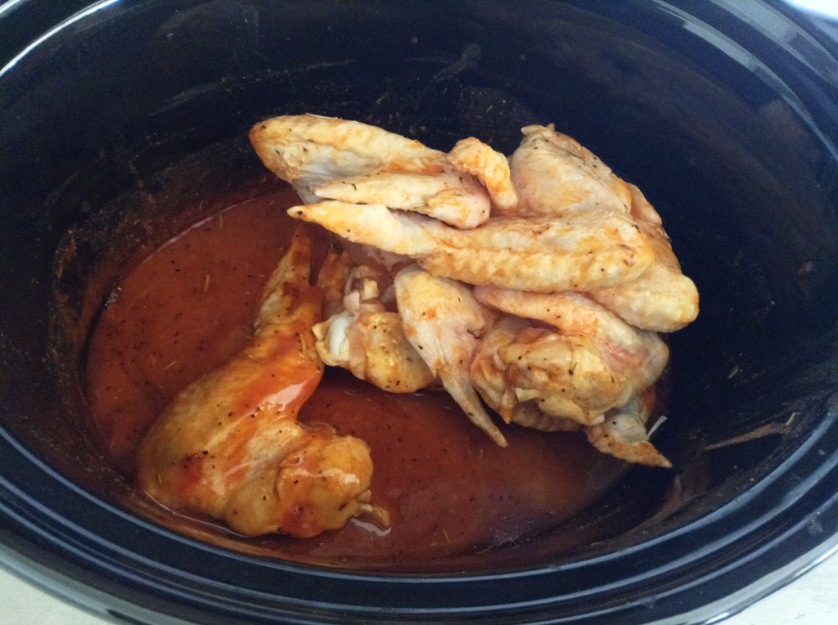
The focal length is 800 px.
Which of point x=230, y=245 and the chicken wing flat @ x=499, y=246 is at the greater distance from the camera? point x=230, y=245
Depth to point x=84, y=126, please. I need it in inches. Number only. 12.9
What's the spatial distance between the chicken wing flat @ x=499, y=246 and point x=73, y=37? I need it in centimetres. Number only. 18.2
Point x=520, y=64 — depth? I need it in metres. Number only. 0.368
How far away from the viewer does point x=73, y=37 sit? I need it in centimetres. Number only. 30.7
